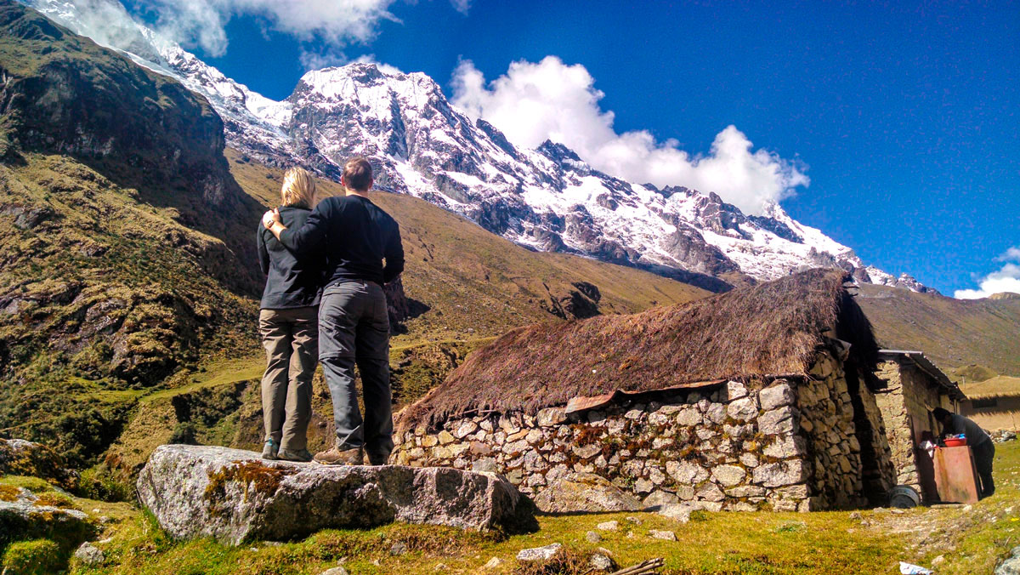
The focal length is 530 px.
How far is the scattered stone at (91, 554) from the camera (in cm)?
373.4
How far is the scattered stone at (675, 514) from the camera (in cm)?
569.5
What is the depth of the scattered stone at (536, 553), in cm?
347.3
